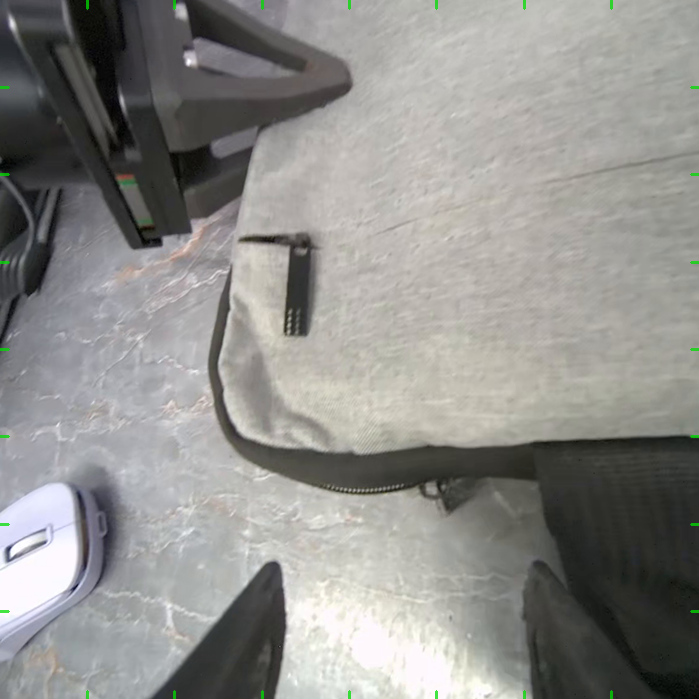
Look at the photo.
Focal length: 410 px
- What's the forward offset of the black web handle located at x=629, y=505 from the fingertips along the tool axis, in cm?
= 1.5
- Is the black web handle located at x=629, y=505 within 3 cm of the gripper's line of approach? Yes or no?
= no
